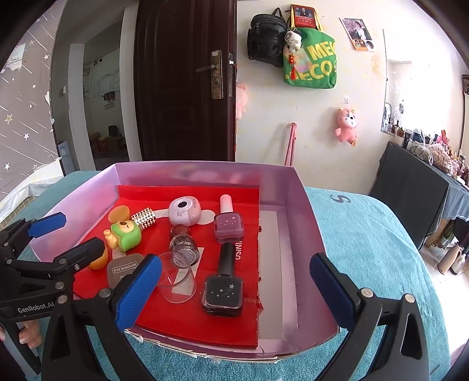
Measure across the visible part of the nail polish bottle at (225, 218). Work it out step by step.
Actual size ≈ 3.2 cm
Endpoints: (214, 219), (241, 217)
Apparent size = √((241 - 214)² + (219 - 217)²) = 27 px
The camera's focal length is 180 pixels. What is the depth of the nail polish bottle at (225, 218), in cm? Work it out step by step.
Distance from the camera = focal length · actual size / apparent size = 180 · 3.2 / 27 = 21.3 cm
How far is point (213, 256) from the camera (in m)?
0.191
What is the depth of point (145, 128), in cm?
110.3
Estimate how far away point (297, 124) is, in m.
1.034
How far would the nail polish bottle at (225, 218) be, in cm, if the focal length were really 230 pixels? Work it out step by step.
Distance from the camera = focal length · actual size / apparent size = 230 · 3.2 / 27 = 27.3 cm
